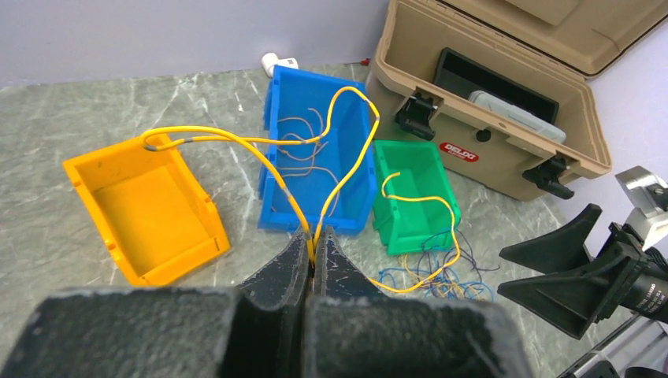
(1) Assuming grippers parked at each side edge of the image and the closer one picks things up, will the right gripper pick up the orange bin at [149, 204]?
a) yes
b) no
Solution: b)
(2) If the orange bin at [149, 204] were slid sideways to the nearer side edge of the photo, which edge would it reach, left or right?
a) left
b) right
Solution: a)
